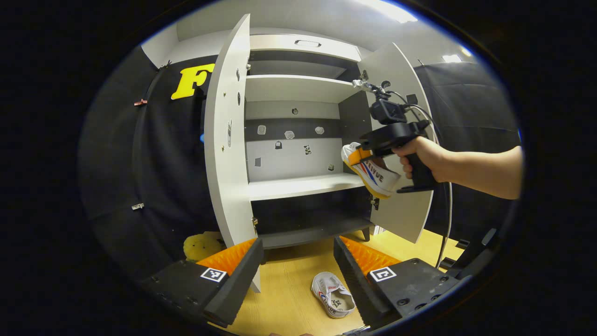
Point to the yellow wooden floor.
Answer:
(288, 298)

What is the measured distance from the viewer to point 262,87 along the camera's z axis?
50.4cm

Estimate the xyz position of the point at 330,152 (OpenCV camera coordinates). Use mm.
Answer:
(167, -107, 749)

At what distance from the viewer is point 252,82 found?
448 millimetres

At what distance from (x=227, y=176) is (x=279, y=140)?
0.50 m

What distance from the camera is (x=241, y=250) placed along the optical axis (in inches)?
4.51

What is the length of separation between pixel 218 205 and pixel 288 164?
1.812 ft

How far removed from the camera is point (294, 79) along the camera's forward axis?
0.46 meters

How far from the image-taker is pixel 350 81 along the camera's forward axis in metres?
0.57

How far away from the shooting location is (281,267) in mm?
453

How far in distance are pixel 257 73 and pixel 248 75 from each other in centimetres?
25.9

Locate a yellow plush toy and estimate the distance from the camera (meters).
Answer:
[202, 245], 0.445 meters

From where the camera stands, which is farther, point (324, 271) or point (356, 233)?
point (356, 233)

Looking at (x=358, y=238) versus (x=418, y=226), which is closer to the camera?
(x=418, y=226)

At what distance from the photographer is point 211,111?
151mm

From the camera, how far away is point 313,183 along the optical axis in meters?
0.54

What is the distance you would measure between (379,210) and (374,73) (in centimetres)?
61.3

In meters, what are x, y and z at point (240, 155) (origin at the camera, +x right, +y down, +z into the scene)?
(-0.139, -0.042, 0.339)
